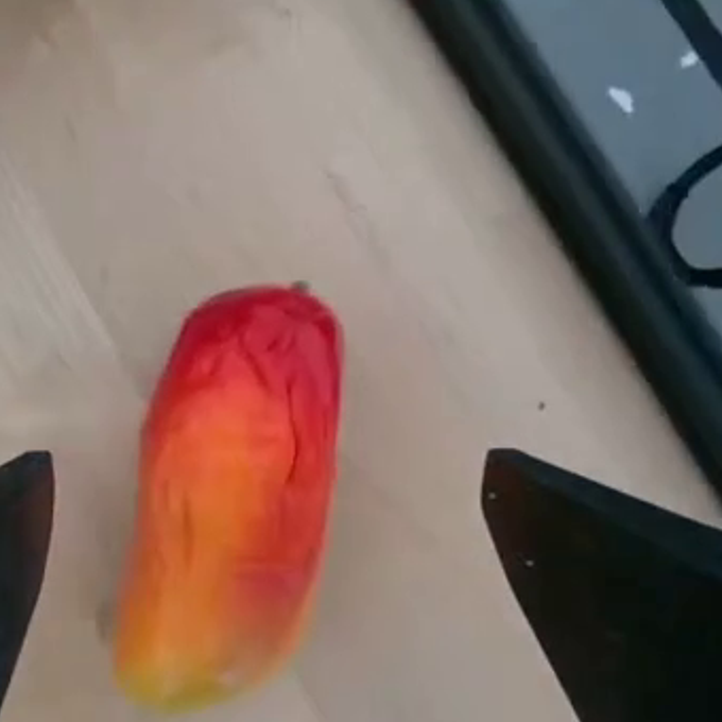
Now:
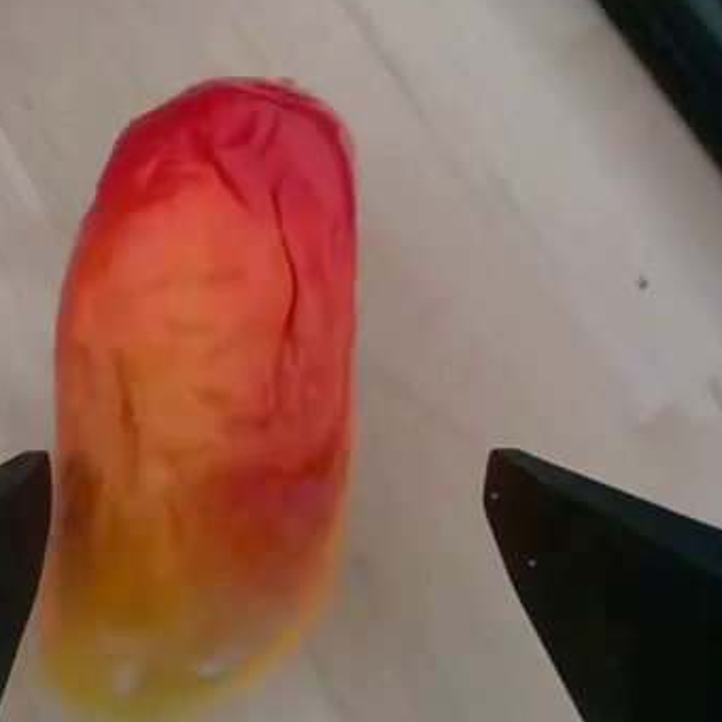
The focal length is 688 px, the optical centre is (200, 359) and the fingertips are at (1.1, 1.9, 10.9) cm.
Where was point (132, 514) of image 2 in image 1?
[186, 587]
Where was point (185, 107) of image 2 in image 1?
[230, 312]
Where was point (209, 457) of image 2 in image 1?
[235, 558]
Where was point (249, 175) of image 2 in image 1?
[273, 373]
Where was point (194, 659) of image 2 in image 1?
[216, 675]
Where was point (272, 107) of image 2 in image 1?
[289, 319]
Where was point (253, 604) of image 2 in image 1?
[254, 644]
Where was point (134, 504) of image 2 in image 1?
[187, 582]
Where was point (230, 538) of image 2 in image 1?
[243, 605]
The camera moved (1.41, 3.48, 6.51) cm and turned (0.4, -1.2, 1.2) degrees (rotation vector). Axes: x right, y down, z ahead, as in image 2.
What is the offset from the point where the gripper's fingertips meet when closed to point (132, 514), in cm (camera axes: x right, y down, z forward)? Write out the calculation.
Match in image 1: (186, 587)
Lens distortion: small
Corrected for the turn = (186, 587) rotated by (-0.4, 1.2, -1.2) degrees = (205, 592)
Disparity in y = 592 − 514 = 78 px
Pixels from centre = 592 − 359 = 233 px
Depth = (focal length × move down − pixels from centre × move ahead) / disparity = (688 × 3.48 − 233 × 6.51) / 78 = (2394.24 − 1516.83) / 78 = 877.41 / 78 = 11.2 cm
Right of the camera = (x − centre x) × depth / focal length = (132 − 200) × 11.2 / 688 = -1.1 cm
Down from the camera = (y − centre y) × depth / focal length = (514 − 359) × 11.2 / 688 = 2.5 cm
From the fingertips = (right, down, depth) − fingertips = (-1.1, 2.5, 11.2) − (1.1, 1.9, 10.9) = (-2.2, 0.6, 0.3) cm
Would closing now pinch that exact spot? maybe
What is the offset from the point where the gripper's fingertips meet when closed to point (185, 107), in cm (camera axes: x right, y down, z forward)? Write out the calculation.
Match in image 1: (230, 312)
Lens distortion: small
Corrected for the turn = (230, 312) rotated by (-0.4, 1.2, -1.2) degrees = (243, 316)
Disparity in y = 316 − 107 = 209 px
Pixels from centre = 316 − 359 = -43 px
Depth = (focal length × move down − pixels from centre × move ahead) / disparity = (688 × 3.48 − (-43) × 6.51) / 209 = (2394.24 − (-279.93)) / 209 = 2674.17 / 209 = 12.8 cm
Right of the camera = (x − centre x) × depth / focal length = (185 − 200) × 12.8 / 688 = -0.3 cm
Down from the camera = (y − centre y) × depth / focal length = (107 − 359) × 12.8 / 688 = -4.7 cm
From the fingertips = (right, down, depth) − fingertips = (-0.3, -4.7, 12.8) − (1.1, 1.9, 10.9) = (-1.4, -6.6, 1.9) cm
Would closing now pinch that exact spot? no
